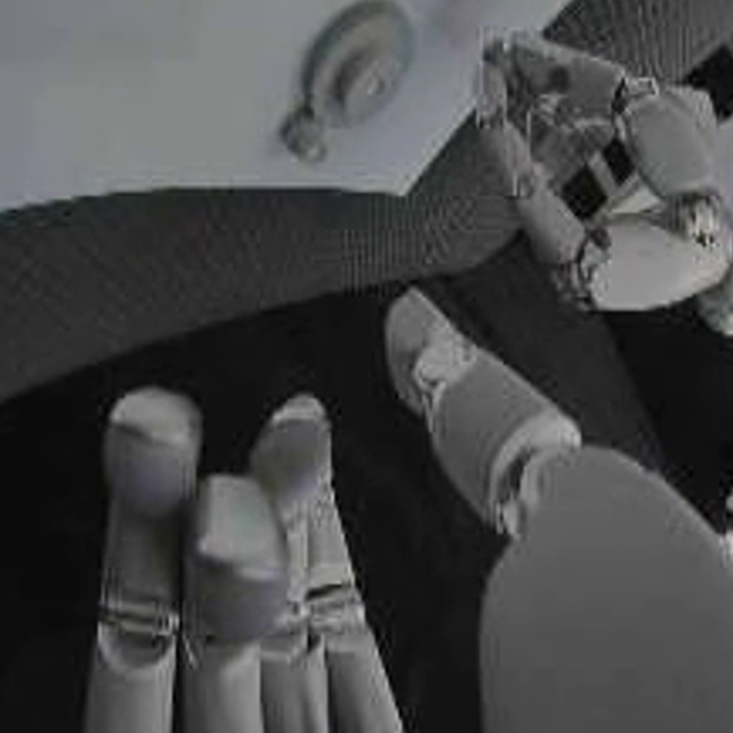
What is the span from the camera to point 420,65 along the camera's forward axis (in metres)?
0.264

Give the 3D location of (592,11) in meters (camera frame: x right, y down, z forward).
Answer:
(0.169, -0.237, 0.304)

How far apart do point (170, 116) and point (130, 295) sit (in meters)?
0.109

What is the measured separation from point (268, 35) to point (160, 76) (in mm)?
48

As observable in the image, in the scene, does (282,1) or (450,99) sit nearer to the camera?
(282,1)

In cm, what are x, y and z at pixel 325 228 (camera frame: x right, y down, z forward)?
(-3.3, -9.1, 36.8)

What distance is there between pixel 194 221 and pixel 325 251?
0.157m

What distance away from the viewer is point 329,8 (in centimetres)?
19.2

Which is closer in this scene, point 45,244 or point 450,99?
point 45,244

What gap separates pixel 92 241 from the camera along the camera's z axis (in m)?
0.213

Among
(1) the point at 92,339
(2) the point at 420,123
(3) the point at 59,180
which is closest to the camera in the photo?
(3) the point at 59,180

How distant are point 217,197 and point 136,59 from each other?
0.347 feet

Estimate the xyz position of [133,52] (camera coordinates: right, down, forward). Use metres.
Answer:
(-0.088, -0.099, 0.151)

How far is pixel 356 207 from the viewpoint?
14.70 inches

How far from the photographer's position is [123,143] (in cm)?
18.0

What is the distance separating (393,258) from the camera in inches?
20.25

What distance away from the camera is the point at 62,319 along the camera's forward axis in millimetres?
233

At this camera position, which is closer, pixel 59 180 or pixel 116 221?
pixel 59 180

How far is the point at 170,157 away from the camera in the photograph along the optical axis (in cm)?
20.5

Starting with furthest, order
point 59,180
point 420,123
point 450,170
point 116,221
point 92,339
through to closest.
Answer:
point 450,170 > point 420,123 > point 92,339 > point 116,221 > point 59,180

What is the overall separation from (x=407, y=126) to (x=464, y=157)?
0.122 meters

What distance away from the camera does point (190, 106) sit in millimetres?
191

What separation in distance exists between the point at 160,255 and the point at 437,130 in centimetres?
21.2
